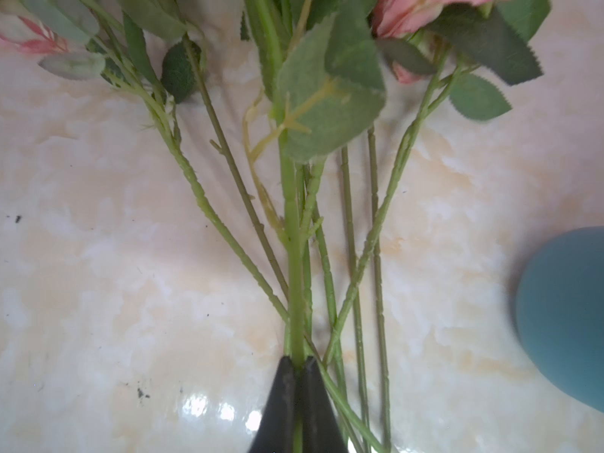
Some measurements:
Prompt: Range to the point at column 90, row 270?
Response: 159 millimetres

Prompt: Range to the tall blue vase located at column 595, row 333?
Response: 120 millimetres

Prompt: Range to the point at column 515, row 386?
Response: 166 millimetres

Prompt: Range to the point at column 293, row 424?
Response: 66 millimetres

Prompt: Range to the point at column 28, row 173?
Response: 161 millimetres

